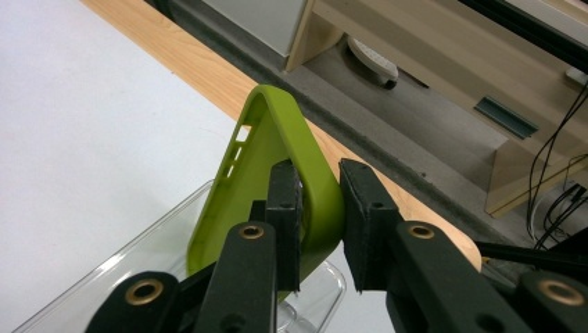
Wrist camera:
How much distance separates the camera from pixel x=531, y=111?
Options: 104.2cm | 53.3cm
104.2cm
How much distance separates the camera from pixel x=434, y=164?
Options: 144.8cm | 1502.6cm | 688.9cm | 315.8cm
144.8cm
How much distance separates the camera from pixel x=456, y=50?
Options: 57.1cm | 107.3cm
107.3cm
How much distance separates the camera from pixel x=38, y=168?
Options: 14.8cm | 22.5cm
22.5cm
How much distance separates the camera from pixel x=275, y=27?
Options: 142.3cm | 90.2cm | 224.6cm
142.3cm
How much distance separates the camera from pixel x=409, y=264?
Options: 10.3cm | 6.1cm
6.1cm
